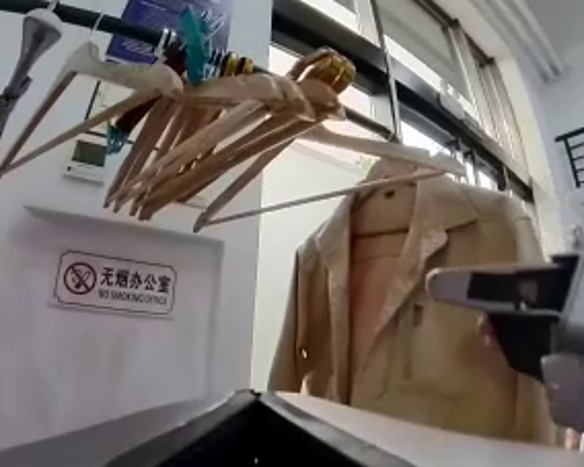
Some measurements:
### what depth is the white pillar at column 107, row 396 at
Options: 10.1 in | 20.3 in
20.3 in

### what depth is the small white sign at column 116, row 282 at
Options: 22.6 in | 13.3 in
22.6 in

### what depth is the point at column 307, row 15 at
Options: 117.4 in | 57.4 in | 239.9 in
57.4 in

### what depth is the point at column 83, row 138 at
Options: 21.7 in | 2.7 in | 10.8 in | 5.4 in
21.7 in

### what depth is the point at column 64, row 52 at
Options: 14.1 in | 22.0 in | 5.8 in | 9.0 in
22.0 in

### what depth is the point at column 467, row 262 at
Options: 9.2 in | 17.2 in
17.2 in

